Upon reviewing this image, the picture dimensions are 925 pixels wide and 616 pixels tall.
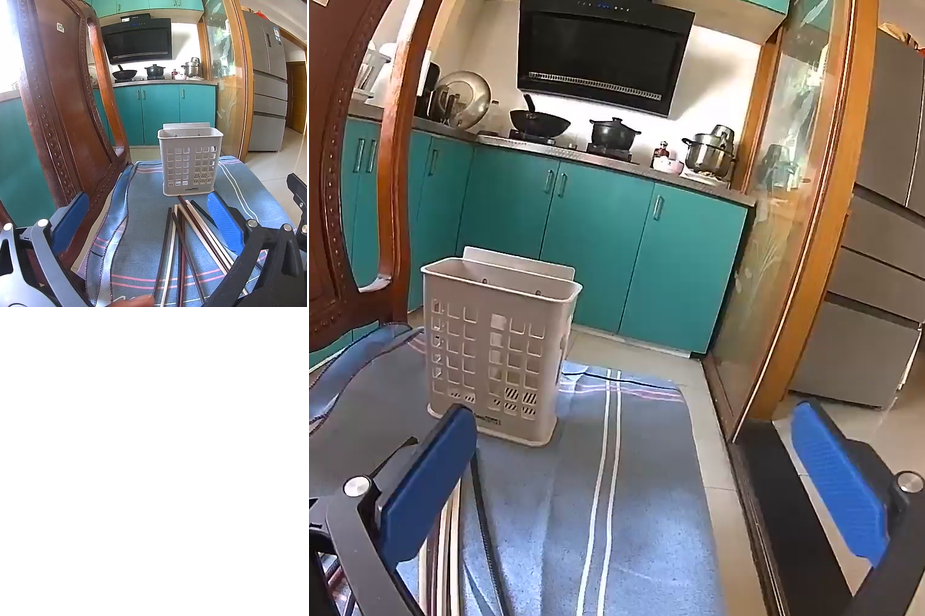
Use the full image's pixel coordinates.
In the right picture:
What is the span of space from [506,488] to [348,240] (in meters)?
1.004

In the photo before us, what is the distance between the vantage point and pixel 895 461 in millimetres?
1202

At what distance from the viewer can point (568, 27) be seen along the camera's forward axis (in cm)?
154.2

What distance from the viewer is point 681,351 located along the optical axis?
5.765 feet

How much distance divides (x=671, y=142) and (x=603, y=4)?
0.861 metres

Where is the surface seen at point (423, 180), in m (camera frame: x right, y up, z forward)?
(-0.732, 0.471, 1.223)

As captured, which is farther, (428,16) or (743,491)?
(743,491)

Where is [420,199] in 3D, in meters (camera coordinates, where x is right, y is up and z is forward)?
(-0.747, 0.405, 1.243)

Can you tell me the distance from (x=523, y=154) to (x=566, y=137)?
1.519 feet

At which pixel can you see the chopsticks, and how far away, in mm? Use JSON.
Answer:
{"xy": [455, 573], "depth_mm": 191}

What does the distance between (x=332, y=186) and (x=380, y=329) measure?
0.629 ft

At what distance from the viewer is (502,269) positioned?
0.374m

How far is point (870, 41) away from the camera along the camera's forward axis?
894mm

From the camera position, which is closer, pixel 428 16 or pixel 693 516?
pixel 693 516

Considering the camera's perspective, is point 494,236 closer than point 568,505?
No

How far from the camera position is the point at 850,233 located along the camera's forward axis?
4.494ft

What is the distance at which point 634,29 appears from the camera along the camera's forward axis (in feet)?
4.919

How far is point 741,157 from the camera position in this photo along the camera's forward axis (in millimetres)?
1833
